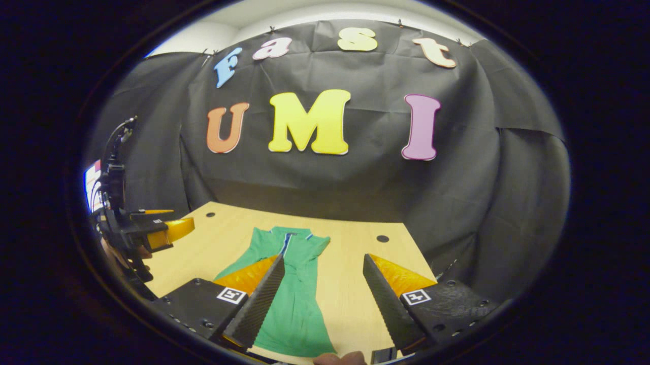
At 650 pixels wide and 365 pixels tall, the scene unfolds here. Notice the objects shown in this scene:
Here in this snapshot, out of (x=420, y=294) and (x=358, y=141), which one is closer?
(x=420, y=294)

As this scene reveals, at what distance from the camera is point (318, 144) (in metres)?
0.633

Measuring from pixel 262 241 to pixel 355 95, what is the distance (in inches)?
29.48

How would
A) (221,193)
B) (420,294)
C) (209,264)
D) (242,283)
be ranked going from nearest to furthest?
(420,294) < (242,283) < (209,264) < (221,193)

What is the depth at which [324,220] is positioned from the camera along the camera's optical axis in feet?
2.403

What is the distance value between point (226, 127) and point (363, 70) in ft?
2.430

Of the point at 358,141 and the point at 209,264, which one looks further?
the point at 358,141

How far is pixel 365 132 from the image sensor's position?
0.586 metres

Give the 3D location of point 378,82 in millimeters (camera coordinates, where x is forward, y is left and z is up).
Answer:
(523, -223, 501)

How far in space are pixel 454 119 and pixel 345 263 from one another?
0.783 meters

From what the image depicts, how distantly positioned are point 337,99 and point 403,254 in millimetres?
722

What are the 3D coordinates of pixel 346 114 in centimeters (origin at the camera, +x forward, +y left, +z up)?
(58.1, -8.1, 32.6)

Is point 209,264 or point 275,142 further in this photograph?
point 275,142

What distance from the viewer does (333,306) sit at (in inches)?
11.60

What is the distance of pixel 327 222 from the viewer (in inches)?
28.46

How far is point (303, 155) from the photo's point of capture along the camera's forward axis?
0.656 meters

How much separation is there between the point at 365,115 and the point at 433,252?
31.59 inches

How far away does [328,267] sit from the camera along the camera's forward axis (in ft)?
1.450

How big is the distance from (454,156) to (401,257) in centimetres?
51.8

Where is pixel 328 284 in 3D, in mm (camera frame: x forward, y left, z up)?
(371, -9, -304)

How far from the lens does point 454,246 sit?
0.578 meters

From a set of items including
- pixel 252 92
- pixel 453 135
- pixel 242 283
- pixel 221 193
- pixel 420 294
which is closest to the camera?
pixel 420 294

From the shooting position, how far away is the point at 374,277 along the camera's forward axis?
0.353 feet
